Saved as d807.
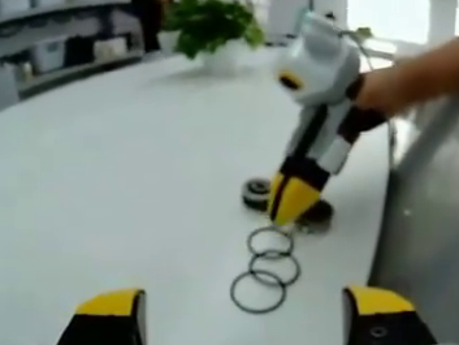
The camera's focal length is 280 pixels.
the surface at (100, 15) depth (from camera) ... 231.5 centimetres
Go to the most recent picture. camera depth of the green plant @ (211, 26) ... 81.2 centimetres
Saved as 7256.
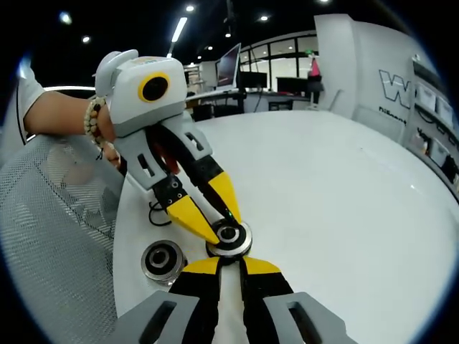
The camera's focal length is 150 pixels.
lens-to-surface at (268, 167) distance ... 24.9 centimetres
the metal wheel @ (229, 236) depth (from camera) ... 12.4 centimetres
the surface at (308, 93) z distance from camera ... 185.8 centimetres
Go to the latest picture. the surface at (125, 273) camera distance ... 10.4 centimetres
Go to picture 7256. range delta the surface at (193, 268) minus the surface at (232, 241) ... -3.6 centimetres
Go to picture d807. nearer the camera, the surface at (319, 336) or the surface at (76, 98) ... The surface at (319, 336)
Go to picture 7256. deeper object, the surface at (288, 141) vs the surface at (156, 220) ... The surface at (288, 141)
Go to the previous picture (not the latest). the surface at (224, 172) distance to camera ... 37.1 centimetres
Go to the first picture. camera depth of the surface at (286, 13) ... 439.5 centimetres
